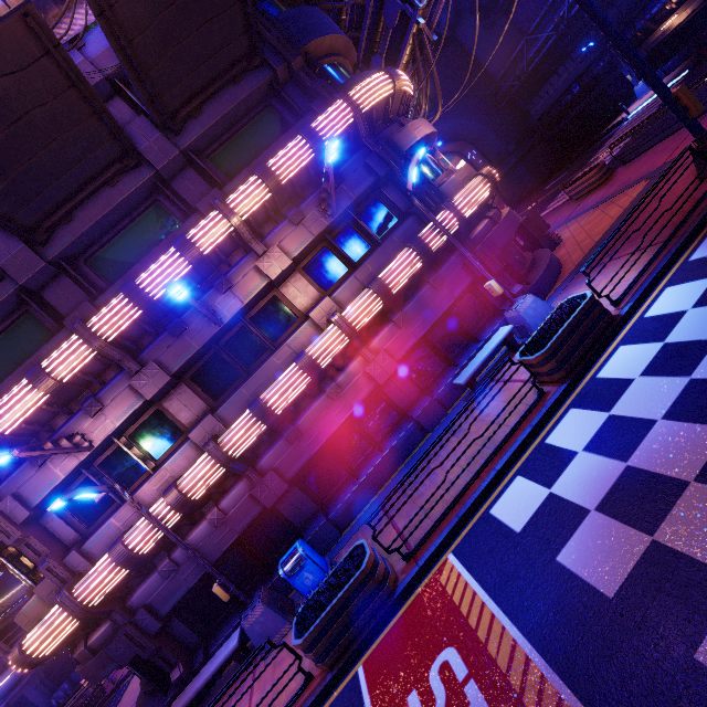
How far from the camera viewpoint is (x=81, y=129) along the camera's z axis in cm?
898

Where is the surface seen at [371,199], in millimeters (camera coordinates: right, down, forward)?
(632, -5347, 12266)

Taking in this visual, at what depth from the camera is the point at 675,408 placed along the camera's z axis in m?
5.51

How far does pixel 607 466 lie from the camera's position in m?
5.68

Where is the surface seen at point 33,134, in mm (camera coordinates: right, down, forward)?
(-7428, -5093, 8211)

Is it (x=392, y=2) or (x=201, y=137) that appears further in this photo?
(x=392, y=2)

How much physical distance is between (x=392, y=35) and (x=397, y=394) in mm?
15927

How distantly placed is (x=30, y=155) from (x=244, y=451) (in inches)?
355

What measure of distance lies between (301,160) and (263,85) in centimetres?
332

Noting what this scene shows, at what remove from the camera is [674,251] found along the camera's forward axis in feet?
27.7

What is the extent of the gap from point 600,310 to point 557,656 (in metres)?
6.83

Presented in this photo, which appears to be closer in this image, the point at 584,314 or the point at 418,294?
the point at 584,314

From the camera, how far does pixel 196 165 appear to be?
11367mm

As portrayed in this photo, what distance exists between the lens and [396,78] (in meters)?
11.7

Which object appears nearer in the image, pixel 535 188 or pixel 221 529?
pixel 221 529

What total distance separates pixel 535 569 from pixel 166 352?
10238 millimetres

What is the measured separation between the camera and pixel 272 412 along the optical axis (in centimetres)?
991

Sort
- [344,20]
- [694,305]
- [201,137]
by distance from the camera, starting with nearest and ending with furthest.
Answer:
1. [694,305]
2. [201,137]
3. [344,20]

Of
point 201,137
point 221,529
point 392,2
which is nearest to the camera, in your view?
point 221,529

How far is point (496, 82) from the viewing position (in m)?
35.2

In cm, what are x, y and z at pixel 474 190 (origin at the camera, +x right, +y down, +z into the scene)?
(396, -534, 1159)

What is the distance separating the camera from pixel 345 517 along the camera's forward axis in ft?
35.9

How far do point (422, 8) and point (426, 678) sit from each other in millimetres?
20753
